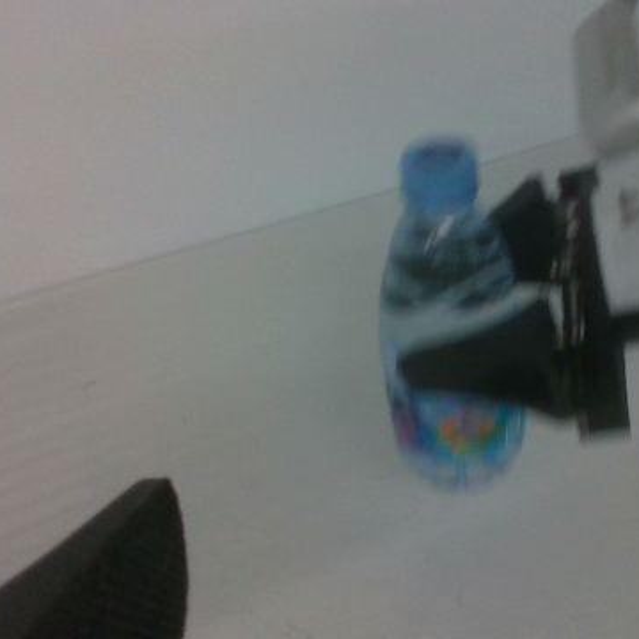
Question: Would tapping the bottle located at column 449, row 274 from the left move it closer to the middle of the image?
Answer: no

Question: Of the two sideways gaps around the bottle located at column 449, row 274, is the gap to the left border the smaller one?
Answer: no

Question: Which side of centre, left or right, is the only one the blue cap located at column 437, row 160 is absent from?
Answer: left

